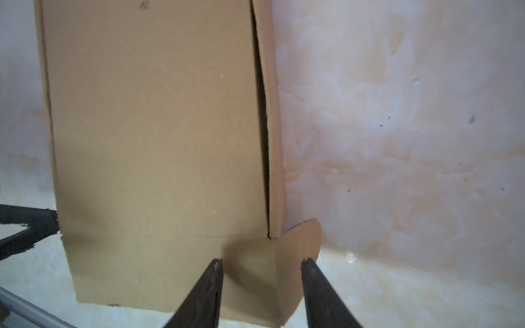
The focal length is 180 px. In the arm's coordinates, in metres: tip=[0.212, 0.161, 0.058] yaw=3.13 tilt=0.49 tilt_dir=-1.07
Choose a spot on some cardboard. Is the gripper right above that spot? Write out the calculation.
Cardboard: pixel (165, 121)
Spot straight below the gripper: (259, 268)
Error right in the image: about -0.054 m
Error up in the image: about 0.072 m
Image right, in the arm's axes = (cos(yaw), sin(yaw)) = (cos(3.13), sin(3.13)) = (-1.000, 0.012)
Image up, in the arm's axes = (-sin(yaw), cos(yaw)) = (-0.012, -1.000)
Move = error right * image right + error up * image up = -0.054 * (-1.000, 0.012) + 0.072 * (-0.012, -1.000) = (0.053, -0.073) m
Goal = tip + move = (0.212, 0.161) + (0.053, -0.073) = (0.265, 0.088) m
Length of the move = sqrt(0.053^2 + (-0.073)^2) = 0.090 m
Lined up (within 0.02 m)? 0.090 >= 0.02, so no
